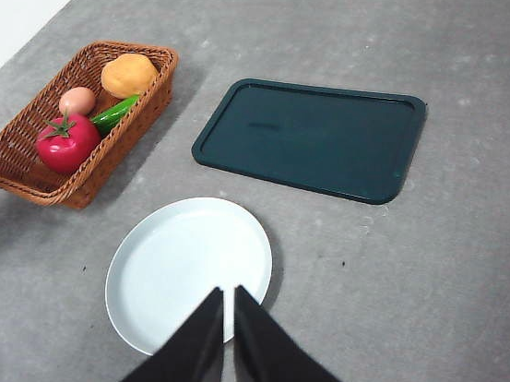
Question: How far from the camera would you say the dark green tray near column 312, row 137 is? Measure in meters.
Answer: 0.524 meters

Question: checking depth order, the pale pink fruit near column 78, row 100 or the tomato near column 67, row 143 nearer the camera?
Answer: The tomato

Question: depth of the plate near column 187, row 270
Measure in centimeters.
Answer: 45.7 centimeters

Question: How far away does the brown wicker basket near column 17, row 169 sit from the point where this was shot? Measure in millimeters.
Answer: 617 millimeters

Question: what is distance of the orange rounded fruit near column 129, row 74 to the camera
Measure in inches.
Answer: 23.4 inches

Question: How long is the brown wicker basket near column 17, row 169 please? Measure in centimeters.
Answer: 28.6 centimeters

